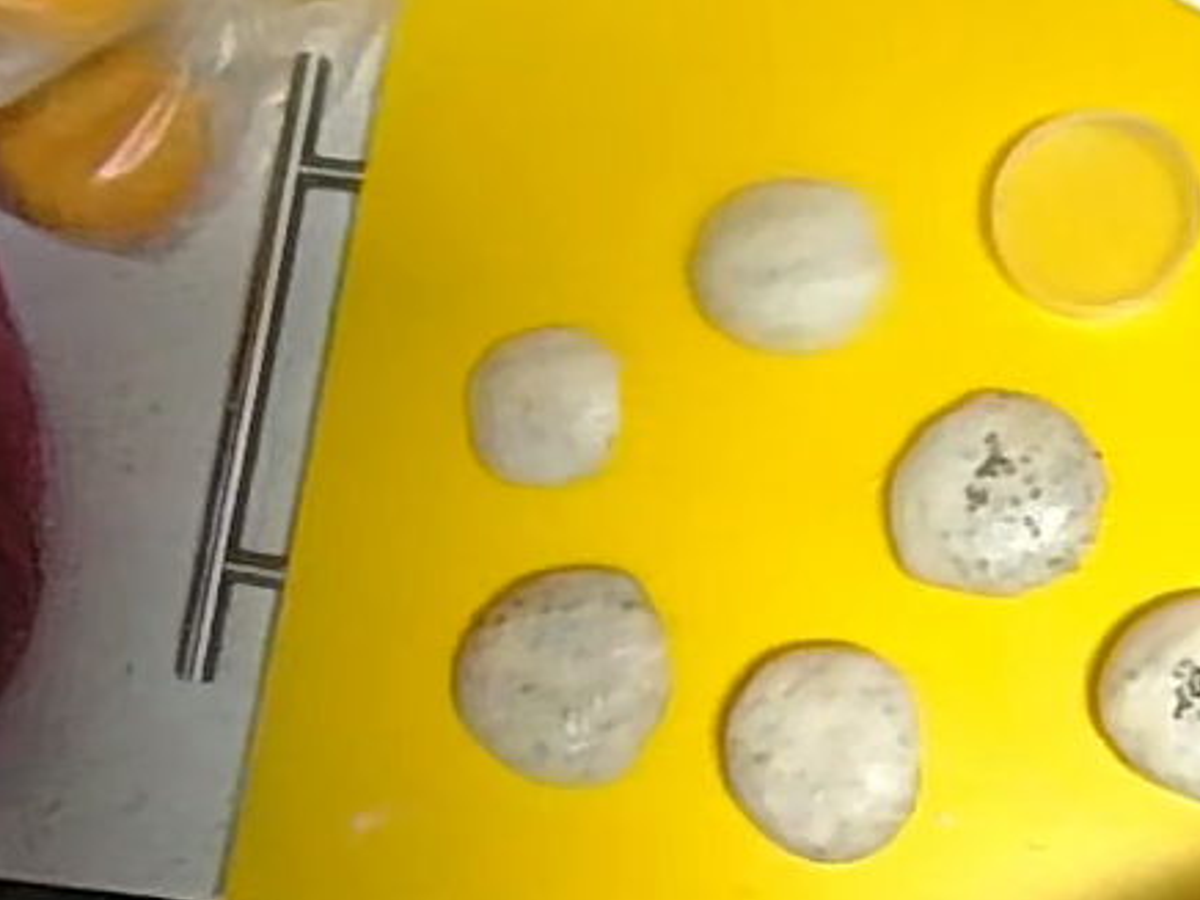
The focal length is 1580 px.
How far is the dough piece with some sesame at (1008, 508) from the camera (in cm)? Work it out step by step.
Edge pixels: (884, 496), (1106, 495)
True size ≈ 6.3 cm
Size in the image = √((1106 − 884)² + (496 − 495)²) = 222 px
Depth = focal length × true size ÷ size in the image = 1580 × 6.3 ÷ 222 = 44.8 cm
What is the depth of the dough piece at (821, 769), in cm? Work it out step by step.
Edge pixels: (820, 645), (820, 865)
True size ≈ 6.1 cm
Size in the image = 865 − 645 = 220 px
Depth = focal length × true size ÷ size in the image = 1580 × 6.1 ÷ 220 = 43.8 cm
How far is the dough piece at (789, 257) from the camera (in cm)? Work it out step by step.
Edge pixels: (688, 267), (891, 267)
True size ≈ 5.8 cm
Size in the image = 891 − 688 = 203 px
Depth = focal length × true size ÷ size in the image = 1580 × 5.8 ÷ 203 = 45.1 cm
